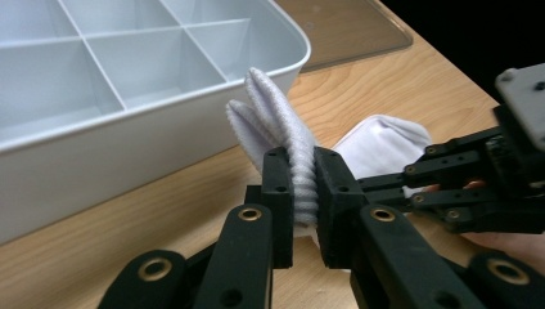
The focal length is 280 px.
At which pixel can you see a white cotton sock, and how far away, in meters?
(283, 135), 0.136 meters

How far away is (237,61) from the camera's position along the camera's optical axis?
1.066ft

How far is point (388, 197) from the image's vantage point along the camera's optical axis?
0.775ft

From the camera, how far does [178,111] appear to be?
0.624 ft

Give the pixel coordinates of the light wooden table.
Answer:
[148, 193]

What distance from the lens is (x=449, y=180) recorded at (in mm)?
239

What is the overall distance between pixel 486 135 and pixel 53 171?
0.32 m

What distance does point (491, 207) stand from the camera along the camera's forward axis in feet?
0.65

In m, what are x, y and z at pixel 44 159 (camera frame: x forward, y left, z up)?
(0.154, 0.127, -0.002)

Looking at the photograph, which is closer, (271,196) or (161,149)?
(271,196)

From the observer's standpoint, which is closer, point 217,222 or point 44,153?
point 44,153

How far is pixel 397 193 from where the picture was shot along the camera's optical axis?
237 mm

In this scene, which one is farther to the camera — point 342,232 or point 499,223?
point 499,223

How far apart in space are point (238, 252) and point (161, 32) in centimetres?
25.8

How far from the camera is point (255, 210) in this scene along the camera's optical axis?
0.07m

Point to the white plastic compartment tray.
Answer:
(97, 90)

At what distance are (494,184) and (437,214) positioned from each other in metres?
0.04

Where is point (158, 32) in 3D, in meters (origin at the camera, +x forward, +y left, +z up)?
(0.256, 0.105, 0.112)

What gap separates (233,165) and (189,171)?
0.143 ft

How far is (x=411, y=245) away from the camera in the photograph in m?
0.06
